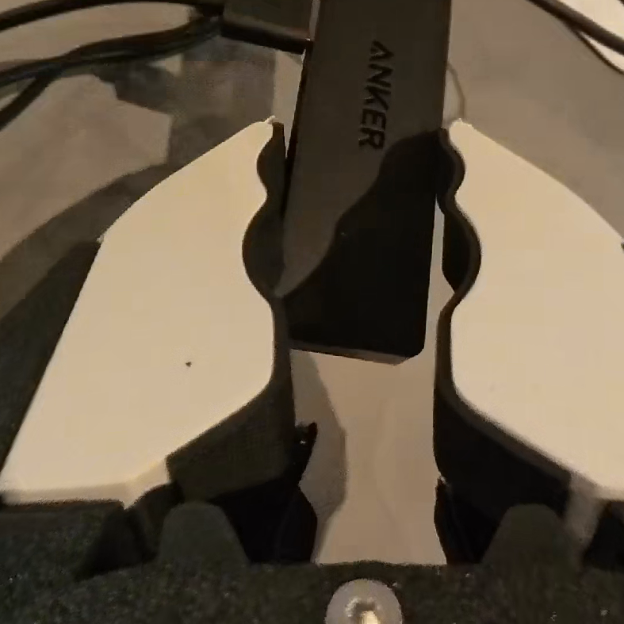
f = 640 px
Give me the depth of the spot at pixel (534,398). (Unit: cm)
7.1 cm
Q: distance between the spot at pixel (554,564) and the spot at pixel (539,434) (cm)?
1.3 cm
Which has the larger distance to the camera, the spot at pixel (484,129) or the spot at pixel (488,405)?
the spot at pixel (484,129)
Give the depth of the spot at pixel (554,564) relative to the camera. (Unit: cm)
5.9 cm
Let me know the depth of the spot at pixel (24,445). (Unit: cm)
7.2 cm
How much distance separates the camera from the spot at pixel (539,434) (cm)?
6.8 cm
